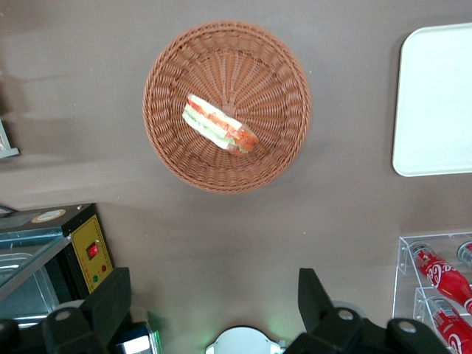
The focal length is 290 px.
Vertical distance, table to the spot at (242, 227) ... 0.0 in
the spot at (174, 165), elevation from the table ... 2.2 in
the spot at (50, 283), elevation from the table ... 5.1 in
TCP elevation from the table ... 16.6 in
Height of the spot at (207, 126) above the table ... 3.7 in
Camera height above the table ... 22.1 in
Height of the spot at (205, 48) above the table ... 0.9 in
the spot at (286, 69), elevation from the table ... 1.6 in
